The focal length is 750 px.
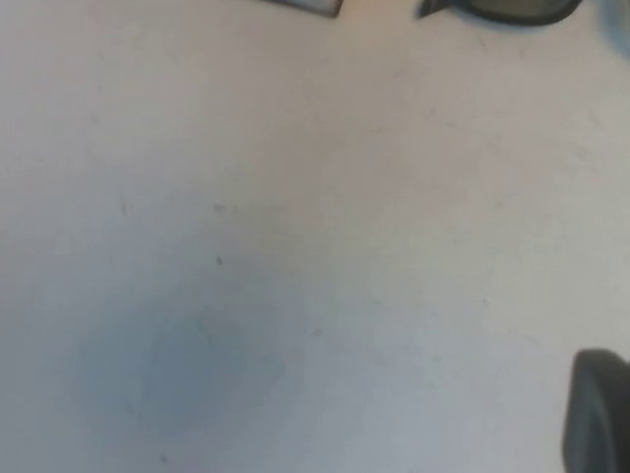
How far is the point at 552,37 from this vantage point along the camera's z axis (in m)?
0.326

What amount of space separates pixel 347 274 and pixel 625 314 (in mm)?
116

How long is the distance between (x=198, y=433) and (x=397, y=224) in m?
0.131

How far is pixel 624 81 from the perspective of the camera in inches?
12.35

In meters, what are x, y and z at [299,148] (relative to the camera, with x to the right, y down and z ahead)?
(-0.007, -0.040, 0.349)

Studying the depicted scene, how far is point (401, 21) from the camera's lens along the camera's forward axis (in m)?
0.348

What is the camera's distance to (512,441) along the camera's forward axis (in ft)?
0.987

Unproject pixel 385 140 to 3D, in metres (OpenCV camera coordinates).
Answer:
(0.032, -0.043, 0.340)

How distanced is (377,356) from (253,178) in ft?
0.328

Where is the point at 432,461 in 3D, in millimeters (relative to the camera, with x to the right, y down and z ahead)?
(49, 93, 309)

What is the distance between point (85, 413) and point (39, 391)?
2.8 centimetres

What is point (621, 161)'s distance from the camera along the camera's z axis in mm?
309

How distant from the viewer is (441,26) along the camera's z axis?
1.122 ft

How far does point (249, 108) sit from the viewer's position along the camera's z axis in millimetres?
357

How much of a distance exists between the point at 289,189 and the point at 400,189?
51 millimetres

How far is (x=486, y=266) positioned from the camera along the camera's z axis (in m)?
0.318

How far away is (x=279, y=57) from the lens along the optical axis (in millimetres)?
359

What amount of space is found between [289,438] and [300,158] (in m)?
0.126
